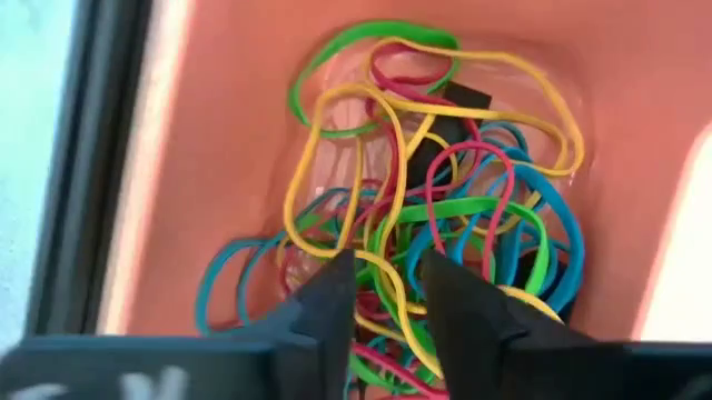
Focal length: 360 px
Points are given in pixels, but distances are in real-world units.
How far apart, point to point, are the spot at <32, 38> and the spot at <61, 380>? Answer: 8.8 inches
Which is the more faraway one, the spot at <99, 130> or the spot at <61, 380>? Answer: The more distant is the spot at <99, 130>.
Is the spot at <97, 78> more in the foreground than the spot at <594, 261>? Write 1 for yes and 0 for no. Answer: 0
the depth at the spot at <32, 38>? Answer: Depth: 7.2 inches.
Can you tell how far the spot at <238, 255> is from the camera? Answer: Somewhere near 5.3 inches.
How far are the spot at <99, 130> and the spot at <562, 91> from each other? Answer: That's roughly 8.1 inches.
